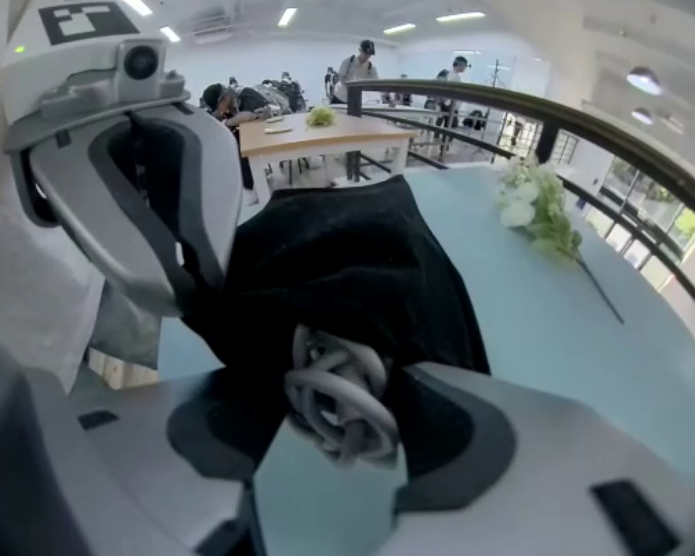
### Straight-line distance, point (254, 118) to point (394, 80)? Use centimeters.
105.7

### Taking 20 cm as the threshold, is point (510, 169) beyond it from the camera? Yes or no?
yes

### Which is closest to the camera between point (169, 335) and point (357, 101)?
point (169, 335)

